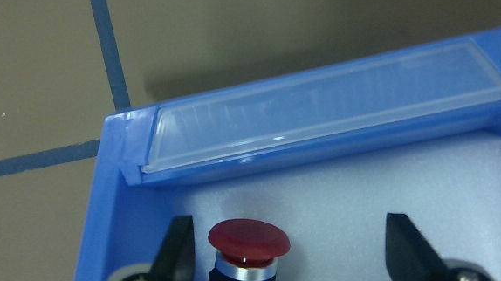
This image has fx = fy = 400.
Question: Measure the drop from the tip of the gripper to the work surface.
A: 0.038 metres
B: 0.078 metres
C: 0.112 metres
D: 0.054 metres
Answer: B

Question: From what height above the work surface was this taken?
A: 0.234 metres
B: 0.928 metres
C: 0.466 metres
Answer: A

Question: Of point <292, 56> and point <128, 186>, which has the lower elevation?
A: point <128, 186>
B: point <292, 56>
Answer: B

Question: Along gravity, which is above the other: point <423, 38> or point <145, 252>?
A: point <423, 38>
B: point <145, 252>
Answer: B

